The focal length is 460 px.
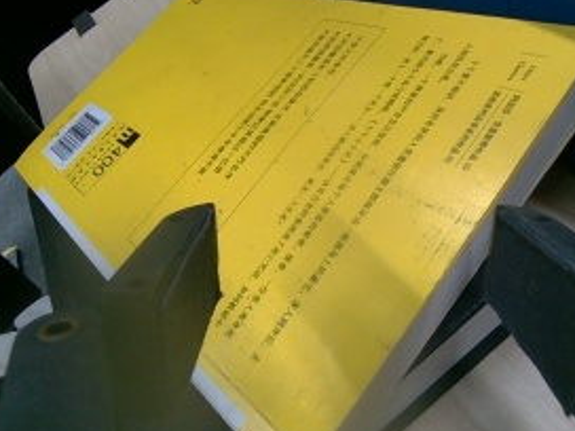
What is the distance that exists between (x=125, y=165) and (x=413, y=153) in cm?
12.3

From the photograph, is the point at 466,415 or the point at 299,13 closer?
the point at 466,415

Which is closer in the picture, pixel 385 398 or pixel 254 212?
pixel 385 398

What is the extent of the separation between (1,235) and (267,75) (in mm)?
1796

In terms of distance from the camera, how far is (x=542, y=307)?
0.075 m

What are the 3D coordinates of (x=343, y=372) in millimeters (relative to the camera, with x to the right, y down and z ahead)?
(14, 39, 114)

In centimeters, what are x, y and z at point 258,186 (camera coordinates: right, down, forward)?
(-0.9, -1.0, 15.8)

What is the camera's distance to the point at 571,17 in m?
0.133

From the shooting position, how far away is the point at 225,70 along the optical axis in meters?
0.202

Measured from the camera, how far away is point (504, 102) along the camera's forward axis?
0.427ft

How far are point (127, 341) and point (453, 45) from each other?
0.444 feet

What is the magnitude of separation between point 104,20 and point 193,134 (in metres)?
0.338

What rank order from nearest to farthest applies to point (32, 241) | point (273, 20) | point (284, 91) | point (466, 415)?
point (466, 415), point (284, 91), point (273, 20), point (32, 241)

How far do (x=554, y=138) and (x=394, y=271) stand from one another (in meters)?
0.064

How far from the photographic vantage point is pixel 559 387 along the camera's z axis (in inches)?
2.85

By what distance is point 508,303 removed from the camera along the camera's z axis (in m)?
0.086

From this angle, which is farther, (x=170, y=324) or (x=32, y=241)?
(x=32, y=241)

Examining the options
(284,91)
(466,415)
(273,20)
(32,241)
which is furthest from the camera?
(32,241)

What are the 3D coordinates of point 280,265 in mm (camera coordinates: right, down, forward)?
(-2, 15, 138)

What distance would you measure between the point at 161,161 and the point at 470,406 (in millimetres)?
144

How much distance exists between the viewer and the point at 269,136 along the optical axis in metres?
0.168

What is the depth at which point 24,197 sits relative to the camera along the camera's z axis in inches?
68.67

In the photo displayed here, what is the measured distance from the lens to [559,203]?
0.165 metres
